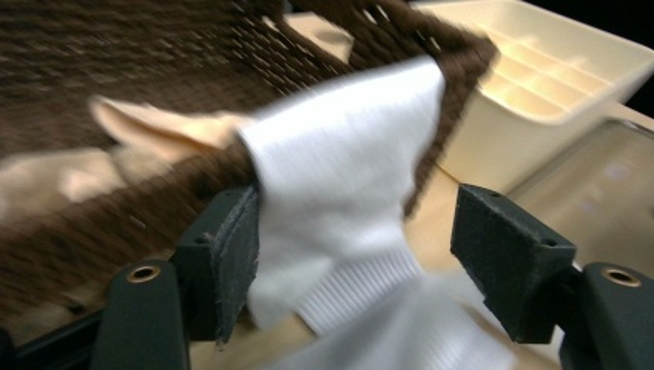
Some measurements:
Input: What's the camera's distance to pixel (560, 195)? No need to be exact.
Output: 11 inches
Input: need distance pixel (96, 227) to pixel (377, 68)
No need to be exact.
Output: 7 inches
Input: What's the camera depth reading for pixel (441, 230)? No need to be exact.
Output: 9 inches
